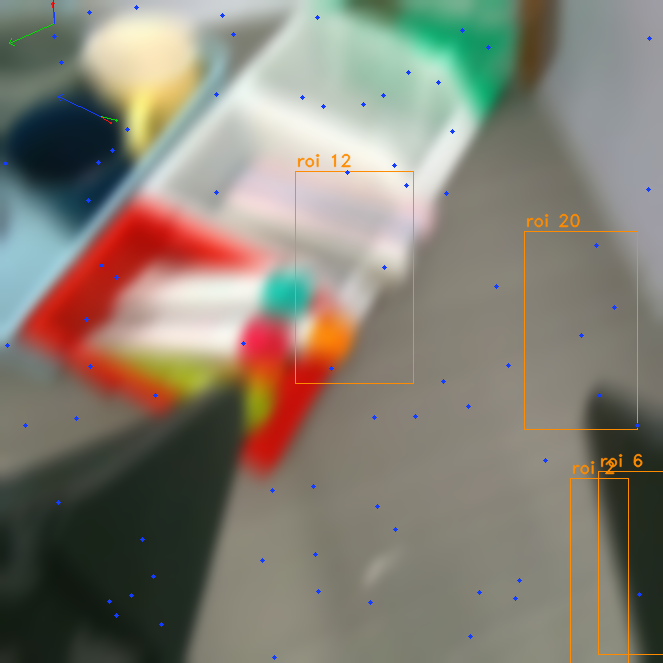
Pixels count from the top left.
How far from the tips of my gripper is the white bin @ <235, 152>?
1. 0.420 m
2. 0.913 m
1
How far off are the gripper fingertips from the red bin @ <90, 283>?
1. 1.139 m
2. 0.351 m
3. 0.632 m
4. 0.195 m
2
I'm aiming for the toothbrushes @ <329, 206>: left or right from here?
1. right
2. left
2
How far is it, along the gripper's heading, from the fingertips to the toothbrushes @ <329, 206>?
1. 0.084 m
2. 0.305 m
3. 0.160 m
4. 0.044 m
2
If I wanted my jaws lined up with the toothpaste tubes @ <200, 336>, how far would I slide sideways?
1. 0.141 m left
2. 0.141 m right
1
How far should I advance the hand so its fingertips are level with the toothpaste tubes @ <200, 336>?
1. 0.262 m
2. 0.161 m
2
